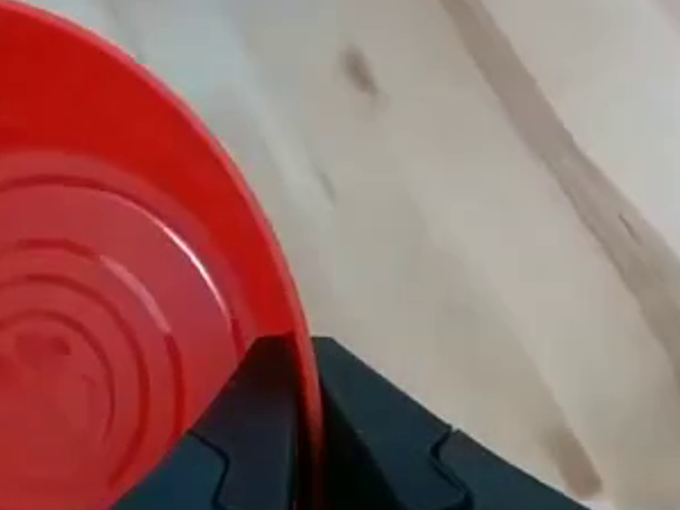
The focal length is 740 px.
The z-distance from the camera to the point at column 672, row 247 is twenty-three centimetres.
The point at column 392, row 333 has a depth from the camera of twenty-four centimetres.
Relative to the camera, the point at column 224, row 308 sits at a depth of thirteen centimetres.
The point at column 173, row 497 is at a depth of six centimetres.
The image puts the point at column 549, row 269 at a depth of twenty-four centimetres.
Between the point at column 672, row 247 and the point at column 544, row 178, the distance is four centimetres.
Relative to the camera, the point at column 83, row 51 sits at a depth of eleven centimetres.
